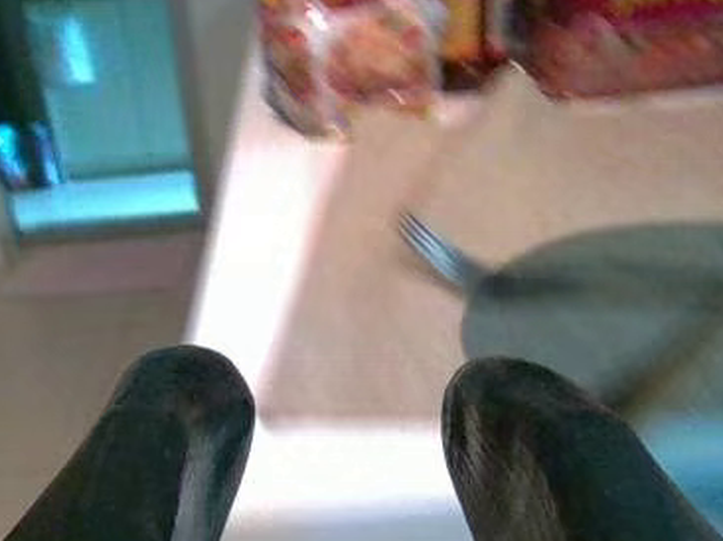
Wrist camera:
Which one is closer to the lens, the spot at pixel <382, 275> or the spot at pixel <639, 123>, in this image? spot at pixel <382, 275>
please estimate depth for the fork at <431, 249>
Measure in cm. Leave out the unit. 32.9
How much distance separates the camera from the spot at pixel <708, 291>? Measure in cm. Leave out the unit. 29.1
What's the distance to the spot at pixel <99, 516> from the camera position? Measure in cm. Leave out the unit. 6.3
Range to the spot at pixel <451, 405>? Measure in cm. Leave out the unit. 10.5
Camera distance of the spot at pixel <482, 194>? Measure in cm. Leave out the unit. 40.0
Estimate the distance that separates the spot at pixel <639, 123> and the fork at <431, 249>. Measure in cm. Leave out the unit. 21.7
